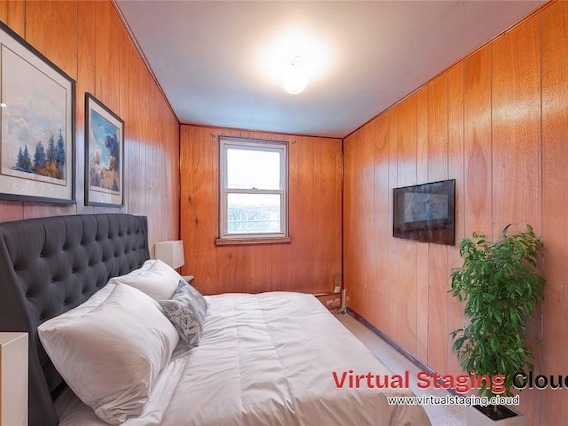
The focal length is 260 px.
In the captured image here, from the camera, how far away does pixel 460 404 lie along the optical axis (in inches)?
75.1

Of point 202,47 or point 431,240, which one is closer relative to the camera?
point 202,47

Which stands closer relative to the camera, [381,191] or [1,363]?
[1,363]

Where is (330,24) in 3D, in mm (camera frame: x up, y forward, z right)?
(1215, 1670, 302)

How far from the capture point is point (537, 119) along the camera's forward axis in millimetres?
1519

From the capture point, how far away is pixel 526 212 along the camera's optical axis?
61.9 inches

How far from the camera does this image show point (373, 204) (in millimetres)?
3251

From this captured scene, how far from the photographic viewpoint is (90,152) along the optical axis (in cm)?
137

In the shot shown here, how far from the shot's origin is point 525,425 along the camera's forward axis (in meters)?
1.54

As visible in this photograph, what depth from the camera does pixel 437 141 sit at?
226cm

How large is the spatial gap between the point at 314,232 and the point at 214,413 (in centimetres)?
310

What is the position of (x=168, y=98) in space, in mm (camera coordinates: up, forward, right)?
(1221, 2746, -1232)

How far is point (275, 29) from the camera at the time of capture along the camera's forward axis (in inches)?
67.8

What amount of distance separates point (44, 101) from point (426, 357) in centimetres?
312

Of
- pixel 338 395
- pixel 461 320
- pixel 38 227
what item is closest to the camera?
pixel 38 227

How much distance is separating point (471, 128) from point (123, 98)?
2.50 metres

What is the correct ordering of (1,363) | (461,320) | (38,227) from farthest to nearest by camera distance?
(461,320), (38,227), (1,363)

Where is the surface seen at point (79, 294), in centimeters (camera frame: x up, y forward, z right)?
(-37, 115, -92)

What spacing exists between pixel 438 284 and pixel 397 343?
36.3 inches

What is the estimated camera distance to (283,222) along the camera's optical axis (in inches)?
153

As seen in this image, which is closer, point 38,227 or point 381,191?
point 38,227

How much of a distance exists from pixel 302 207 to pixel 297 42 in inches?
93.1

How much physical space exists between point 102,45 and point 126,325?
1517 millimetres
